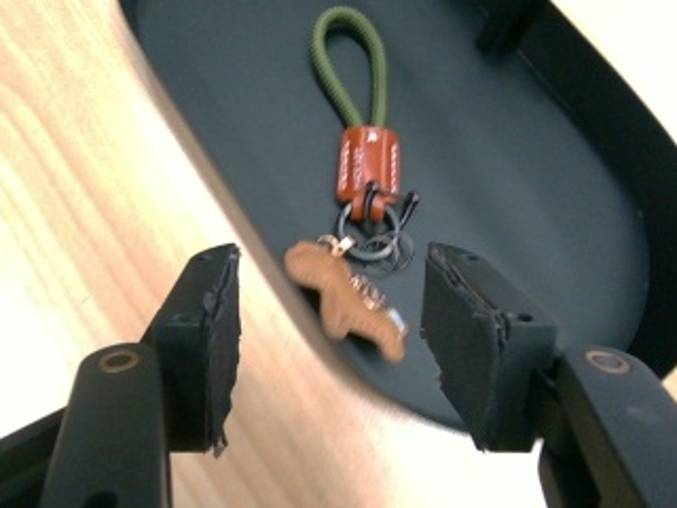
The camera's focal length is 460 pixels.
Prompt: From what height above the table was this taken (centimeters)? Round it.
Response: 19 cm

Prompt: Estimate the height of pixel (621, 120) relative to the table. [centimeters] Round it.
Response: 2 cm

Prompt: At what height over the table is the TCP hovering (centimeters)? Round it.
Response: 8 cm

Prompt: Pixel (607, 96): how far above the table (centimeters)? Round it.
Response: 2 cm

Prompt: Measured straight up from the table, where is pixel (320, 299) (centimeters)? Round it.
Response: 0 cm

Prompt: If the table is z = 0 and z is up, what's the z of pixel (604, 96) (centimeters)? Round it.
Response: 2 cm

